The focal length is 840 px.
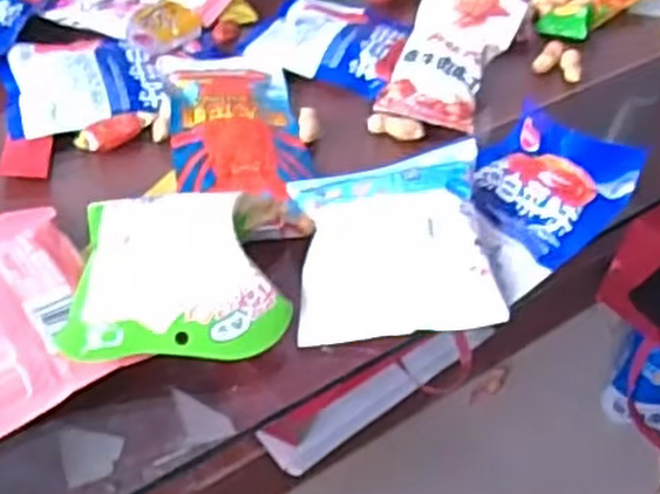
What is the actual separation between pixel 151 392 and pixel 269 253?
0.34m

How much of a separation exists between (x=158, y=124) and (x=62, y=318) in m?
0.20

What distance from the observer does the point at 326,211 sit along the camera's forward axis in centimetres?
51.4

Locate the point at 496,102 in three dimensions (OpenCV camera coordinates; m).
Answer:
(0.147, -0.128, 0.743)

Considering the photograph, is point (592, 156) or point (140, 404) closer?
point (592, 156)

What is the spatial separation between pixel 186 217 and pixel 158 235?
0.065ft

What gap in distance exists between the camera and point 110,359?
0.46 m

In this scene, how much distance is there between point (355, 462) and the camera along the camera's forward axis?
98.8 centimetres

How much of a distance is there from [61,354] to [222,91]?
0.855 feet

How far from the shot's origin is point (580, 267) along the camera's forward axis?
1104mm

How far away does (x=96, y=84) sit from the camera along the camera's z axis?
2.046 feet

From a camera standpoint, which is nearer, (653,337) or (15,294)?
(15,294)

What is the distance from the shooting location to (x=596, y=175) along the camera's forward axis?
0.55 meters

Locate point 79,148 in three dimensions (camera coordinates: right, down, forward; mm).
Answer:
(-178, -70, 596)

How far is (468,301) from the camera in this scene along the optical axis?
19.23 inches

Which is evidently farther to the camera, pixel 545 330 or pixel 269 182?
pixel 545 330

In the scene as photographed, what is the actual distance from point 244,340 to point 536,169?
0.754ft

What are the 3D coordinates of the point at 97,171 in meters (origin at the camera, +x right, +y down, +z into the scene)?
(-0.165, -0.054, 0.597)

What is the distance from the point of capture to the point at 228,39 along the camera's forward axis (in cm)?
70.1

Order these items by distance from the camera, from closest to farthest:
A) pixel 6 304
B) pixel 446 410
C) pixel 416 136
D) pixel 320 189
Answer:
pixel 6 304
pixel 320 189
pixel 416 136
pixel 446 410

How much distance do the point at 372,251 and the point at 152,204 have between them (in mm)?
138

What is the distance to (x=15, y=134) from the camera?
0.59m

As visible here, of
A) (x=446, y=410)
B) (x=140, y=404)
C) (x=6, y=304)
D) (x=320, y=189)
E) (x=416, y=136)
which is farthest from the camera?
(x=446, y=410)
